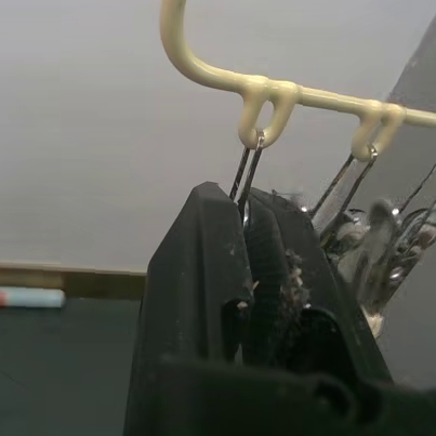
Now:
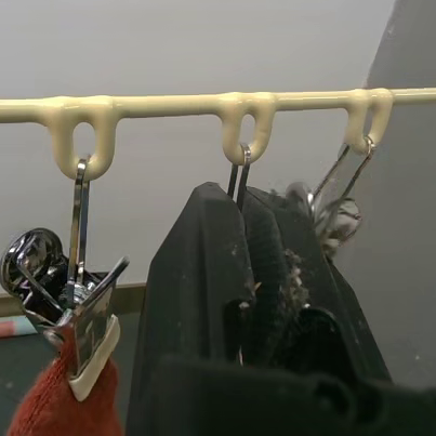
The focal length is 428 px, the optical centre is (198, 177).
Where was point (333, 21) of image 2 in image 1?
[361, 45]
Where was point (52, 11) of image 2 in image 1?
out of view
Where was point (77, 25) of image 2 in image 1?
[117, 11]
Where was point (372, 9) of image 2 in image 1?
[400, 39]
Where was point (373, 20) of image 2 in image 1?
[399, 50]
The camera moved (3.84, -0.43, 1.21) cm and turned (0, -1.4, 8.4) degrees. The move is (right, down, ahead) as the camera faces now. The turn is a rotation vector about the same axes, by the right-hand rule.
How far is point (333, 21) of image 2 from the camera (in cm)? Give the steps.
Match in image 1: (361, 45)
Lens distortion: small
Corrected for the turn = (361, 45) rotated by (0, 1.4, -8.4) degrees = (352, 20)
Disparity in x = 352 − 333 = 19 px
Pixels from centre = 352 − 198 = 154 px
Depth = (focal length × move right − pixels from centre × move ahead) ÷ disparity = (428 × 3.84 − 154 × 1.21) ÷ 19 = (1643.52 − 186.34) ÷ 19 = 1457.18 ÷ 19 = 76.7 cm
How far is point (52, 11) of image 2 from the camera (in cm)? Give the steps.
Match in image 1: out of view, so can't triangulate
Estimated depth ≈ 61.9 cm
